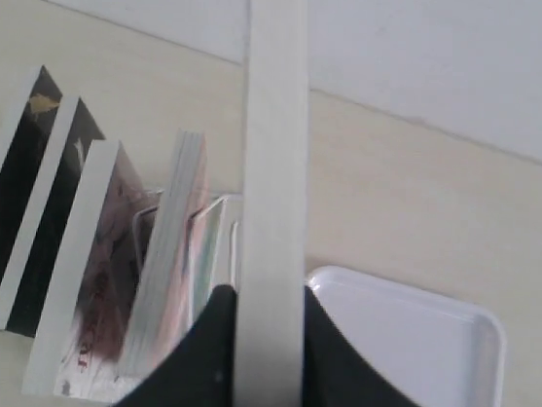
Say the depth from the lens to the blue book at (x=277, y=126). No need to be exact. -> approx. 0.09 metres
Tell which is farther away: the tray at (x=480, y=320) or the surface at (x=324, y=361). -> the tray at (x=480, y=320)
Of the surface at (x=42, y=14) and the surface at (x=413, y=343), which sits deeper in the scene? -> the surface at (x=42, y=14)
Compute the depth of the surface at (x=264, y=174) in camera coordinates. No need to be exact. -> approx. 0.09 metres
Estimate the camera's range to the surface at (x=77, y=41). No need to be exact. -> approx. 0.58 metres
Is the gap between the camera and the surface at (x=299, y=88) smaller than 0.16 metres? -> yep
